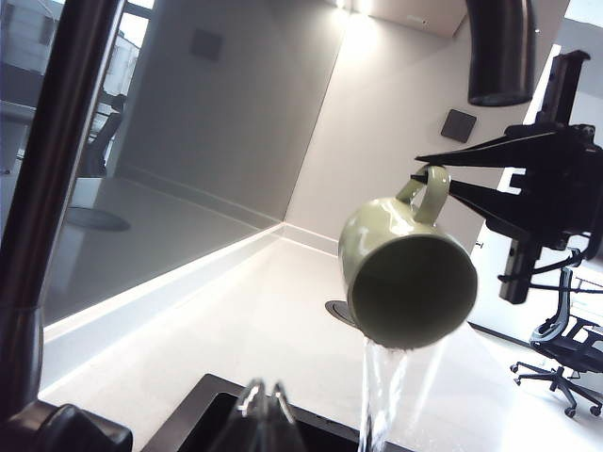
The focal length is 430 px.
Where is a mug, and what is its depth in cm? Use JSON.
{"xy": [409, 275], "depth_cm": 35.8}
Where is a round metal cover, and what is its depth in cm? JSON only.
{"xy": [92, 218], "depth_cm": 41.4}
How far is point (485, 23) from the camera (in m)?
0.16
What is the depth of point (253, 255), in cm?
107.8
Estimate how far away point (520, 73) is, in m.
0.16
